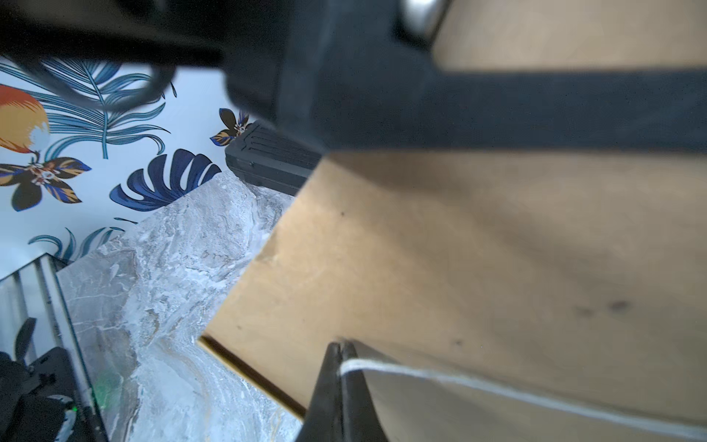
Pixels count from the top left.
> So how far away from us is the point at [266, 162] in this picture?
48.1 cm
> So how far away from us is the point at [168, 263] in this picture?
43.4 cm
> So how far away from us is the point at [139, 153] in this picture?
48.7 cm
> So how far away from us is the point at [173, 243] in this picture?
46.1 cm
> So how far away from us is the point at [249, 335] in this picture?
12.5 cm
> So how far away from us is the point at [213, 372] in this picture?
32.7 cm
